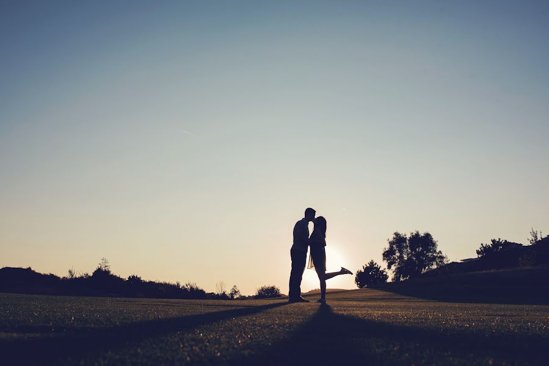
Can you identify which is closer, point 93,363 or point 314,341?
point 93,363

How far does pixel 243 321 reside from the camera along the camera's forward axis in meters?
5.38

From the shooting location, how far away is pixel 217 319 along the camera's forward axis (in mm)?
5762

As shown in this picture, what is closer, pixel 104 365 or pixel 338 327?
pixel 104 365

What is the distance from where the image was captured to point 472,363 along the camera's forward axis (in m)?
2.96

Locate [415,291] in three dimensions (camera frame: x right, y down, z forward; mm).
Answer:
(8283, 6365, 26219)

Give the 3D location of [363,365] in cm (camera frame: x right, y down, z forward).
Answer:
(57, 117, 288)

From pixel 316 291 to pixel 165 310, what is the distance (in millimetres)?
33697

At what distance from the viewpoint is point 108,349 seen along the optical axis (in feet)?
10.3

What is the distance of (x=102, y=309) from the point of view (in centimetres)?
698

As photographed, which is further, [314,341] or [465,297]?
[465,297]

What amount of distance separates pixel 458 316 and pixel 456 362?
420 cm

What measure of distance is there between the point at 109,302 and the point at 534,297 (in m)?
18.4

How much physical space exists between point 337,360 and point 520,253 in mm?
46420

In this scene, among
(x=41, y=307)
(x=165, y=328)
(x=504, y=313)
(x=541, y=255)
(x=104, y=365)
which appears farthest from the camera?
(x=541, y=255)

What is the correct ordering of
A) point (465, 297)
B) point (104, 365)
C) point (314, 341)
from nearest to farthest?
point (104, 365) < point (314, 341) < point (465, 297)

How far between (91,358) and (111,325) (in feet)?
6.21

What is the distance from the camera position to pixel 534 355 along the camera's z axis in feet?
11.0

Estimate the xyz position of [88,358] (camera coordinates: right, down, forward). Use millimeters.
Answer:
(-1173, 1114, 2822)

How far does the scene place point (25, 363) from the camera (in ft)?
9.00

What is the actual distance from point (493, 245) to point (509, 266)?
27.2 meters

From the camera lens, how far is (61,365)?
2646 millimetres

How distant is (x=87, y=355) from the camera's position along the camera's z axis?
2945 mm
